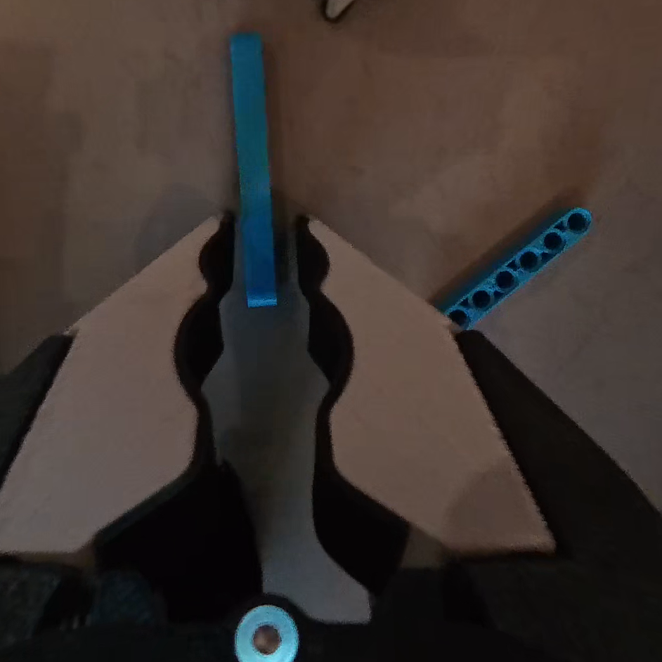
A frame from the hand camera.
1. Report the depth value at the surface at 300,78. Report lengths in m. Leave out the unit.
0.146
2. At what distance from the camera does the surface at 400,324 appear, in m? Leave out the unit.
0.099
3. please estimate depth for the surface at 458,590
Report lengths in m. Leave out the unit.
0.067
